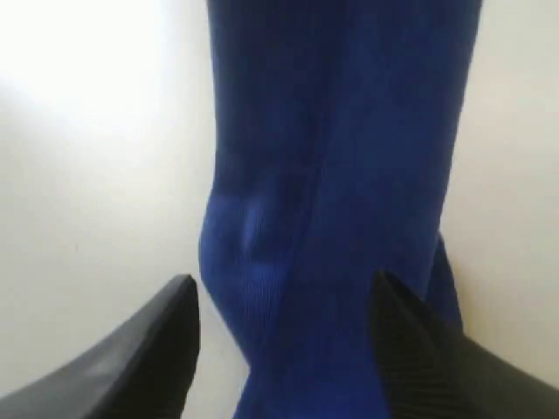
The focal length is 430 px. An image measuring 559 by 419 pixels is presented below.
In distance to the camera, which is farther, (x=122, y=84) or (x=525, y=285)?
(x=122, y=84)

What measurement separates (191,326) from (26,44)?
40.6cm

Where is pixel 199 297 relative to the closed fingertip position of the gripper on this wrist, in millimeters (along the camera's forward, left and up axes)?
(138, 49, -32)

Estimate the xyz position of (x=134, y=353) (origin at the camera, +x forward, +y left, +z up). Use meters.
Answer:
(0.078, 0.026, -0.029)

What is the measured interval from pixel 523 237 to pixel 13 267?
31.6 centimetres

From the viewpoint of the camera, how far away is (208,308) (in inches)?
9.96

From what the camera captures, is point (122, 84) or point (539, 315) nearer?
point (539, 315)

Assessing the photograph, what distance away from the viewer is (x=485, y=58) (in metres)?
0.329

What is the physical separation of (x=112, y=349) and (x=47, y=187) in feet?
0.892

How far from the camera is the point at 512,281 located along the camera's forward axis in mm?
239

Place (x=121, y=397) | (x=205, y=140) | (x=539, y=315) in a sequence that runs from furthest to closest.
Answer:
(x=205, y=140)
(x=539, y=315)
(x=121, y=397)

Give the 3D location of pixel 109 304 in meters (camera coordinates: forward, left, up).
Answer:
(0.261, 0.101, -0.069)

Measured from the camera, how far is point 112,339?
0.084 metres

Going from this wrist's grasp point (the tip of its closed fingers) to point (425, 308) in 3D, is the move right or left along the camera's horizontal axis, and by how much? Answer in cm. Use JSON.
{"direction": "right", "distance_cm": 3.1}

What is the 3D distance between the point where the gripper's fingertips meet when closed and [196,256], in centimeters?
16.0

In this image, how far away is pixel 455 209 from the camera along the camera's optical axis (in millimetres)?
266

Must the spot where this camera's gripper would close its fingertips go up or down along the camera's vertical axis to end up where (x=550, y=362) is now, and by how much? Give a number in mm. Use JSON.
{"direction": "down", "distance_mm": 54}

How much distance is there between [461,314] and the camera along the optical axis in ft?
0.767

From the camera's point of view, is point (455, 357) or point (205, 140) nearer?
point (455, 357)

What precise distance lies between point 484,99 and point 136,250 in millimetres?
260

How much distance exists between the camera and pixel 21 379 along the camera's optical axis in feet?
0.799

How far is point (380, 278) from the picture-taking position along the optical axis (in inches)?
4.35

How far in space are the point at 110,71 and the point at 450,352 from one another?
367 millimetres

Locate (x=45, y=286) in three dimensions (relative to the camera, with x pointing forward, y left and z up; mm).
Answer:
(272, 145, -61)

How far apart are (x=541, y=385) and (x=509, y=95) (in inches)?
11.18

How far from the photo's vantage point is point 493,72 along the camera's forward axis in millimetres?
320

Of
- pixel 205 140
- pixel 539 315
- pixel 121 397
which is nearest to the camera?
pixel 121 397
